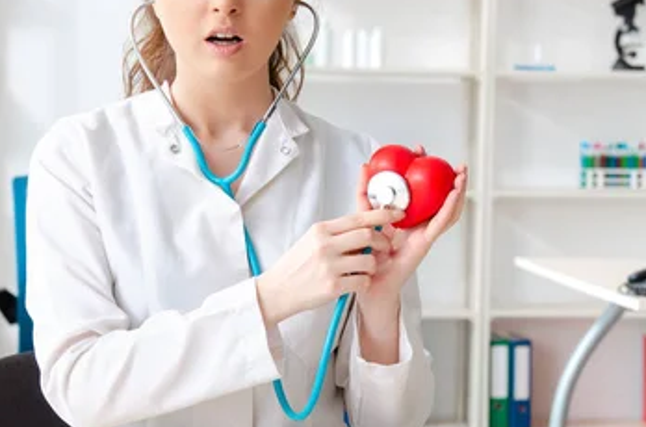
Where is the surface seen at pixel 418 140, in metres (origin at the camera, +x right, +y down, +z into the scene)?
(0.35, -0.27, 4.67)

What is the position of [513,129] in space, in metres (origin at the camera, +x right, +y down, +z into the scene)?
(0.70, -0.31, 4.70)

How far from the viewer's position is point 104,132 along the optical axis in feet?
5.24

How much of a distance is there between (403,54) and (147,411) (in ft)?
11.2

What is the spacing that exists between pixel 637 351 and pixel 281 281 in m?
3.79

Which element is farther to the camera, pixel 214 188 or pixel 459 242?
pixel 459 242

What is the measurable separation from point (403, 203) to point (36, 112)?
340 cm

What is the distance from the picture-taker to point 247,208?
158 centimetres

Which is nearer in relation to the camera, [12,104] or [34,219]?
[34,219]

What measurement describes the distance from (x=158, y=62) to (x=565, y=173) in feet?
10.4

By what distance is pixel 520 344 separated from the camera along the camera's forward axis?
4534 millimetres

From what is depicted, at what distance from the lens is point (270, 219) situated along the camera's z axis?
1.58 metres

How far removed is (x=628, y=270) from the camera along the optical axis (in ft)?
11.1

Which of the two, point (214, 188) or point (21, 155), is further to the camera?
point (21, 155)

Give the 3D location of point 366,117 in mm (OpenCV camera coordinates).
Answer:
(158, -348, 4643)

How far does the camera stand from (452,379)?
4.77 metres

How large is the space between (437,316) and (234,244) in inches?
117

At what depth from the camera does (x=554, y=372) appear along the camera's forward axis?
4.79 metres

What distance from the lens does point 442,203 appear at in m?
1.29

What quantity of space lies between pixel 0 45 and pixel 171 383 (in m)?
3.34

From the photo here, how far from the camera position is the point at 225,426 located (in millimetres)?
1495
